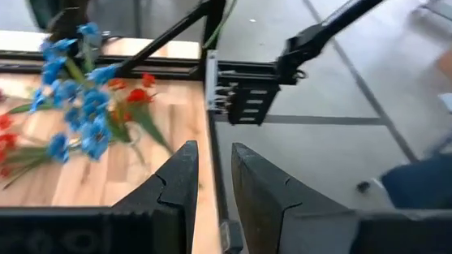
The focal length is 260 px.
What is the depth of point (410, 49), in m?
2.69
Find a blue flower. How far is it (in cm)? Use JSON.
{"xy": [58, 147], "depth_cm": 28.2}
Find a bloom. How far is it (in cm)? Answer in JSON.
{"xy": [2, 122], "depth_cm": 56.7}
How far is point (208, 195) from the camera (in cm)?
53.5
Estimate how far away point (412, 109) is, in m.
2.09
